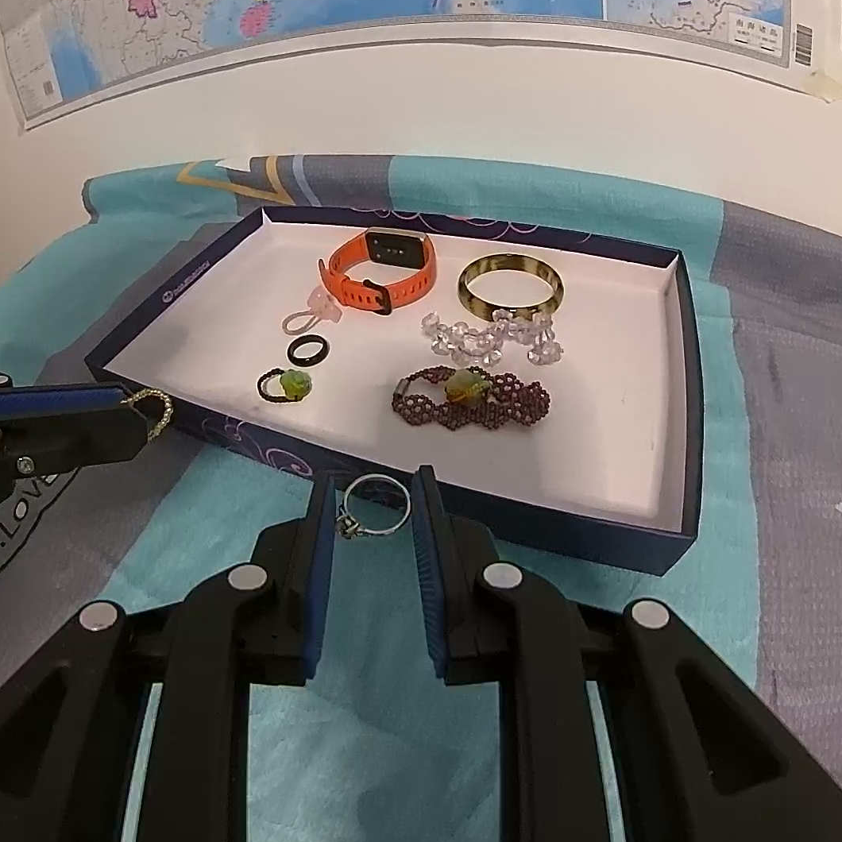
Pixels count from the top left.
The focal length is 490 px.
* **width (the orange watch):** 6.9 cm
